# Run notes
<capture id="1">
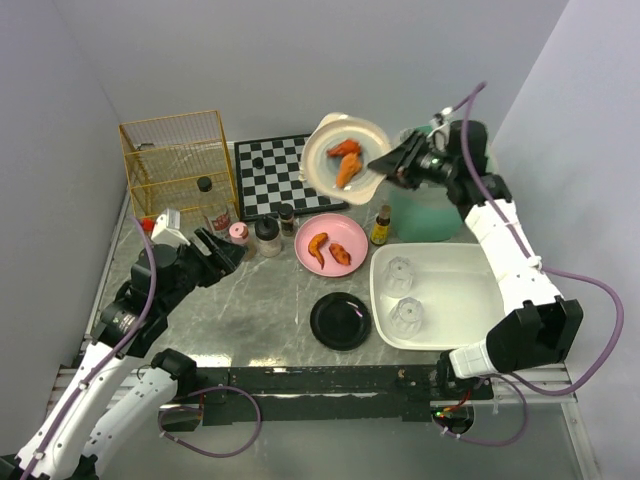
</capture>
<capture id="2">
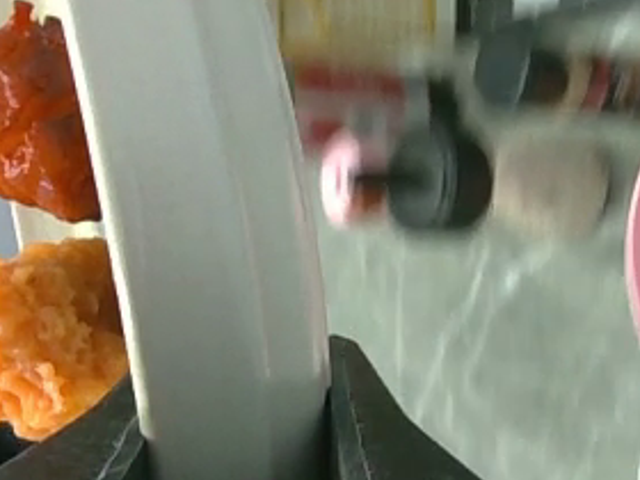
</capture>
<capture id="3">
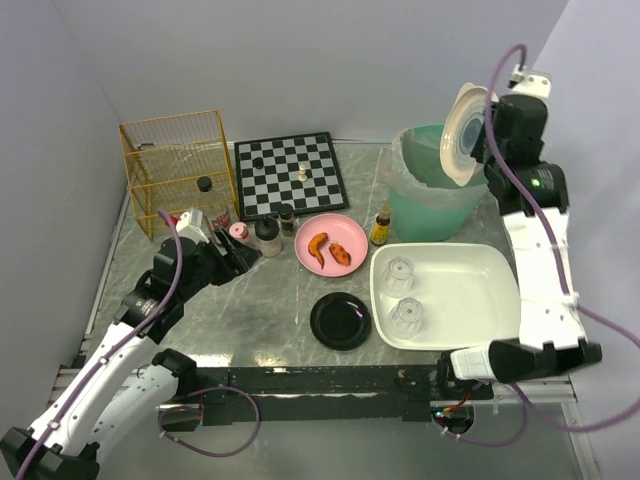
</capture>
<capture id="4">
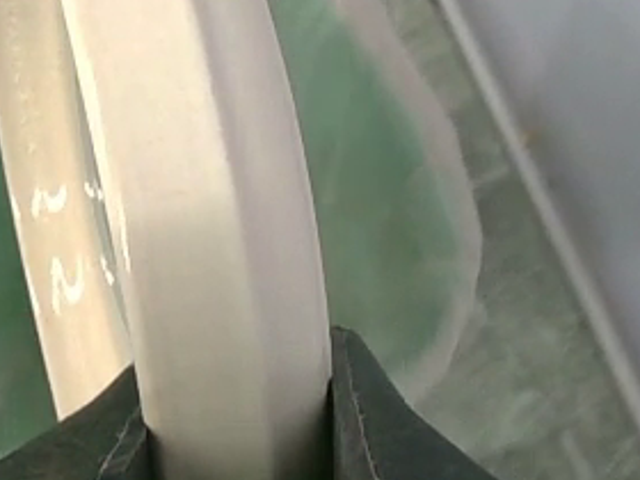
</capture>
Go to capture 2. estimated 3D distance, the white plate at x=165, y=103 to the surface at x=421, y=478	4 cm
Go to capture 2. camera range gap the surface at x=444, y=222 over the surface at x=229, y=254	35 cm
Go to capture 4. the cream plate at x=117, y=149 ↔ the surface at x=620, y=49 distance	47 cm
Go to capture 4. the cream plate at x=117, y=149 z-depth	9 cm
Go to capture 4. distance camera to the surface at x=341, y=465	9 cm
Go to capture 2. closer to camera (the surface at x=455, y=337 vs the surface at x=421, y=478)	the surface at x=421, y=478
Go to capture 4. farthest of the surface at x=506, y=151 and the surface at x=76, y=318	the surface at x=506, y=151
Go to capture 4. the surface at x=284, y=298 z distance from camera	10 cm
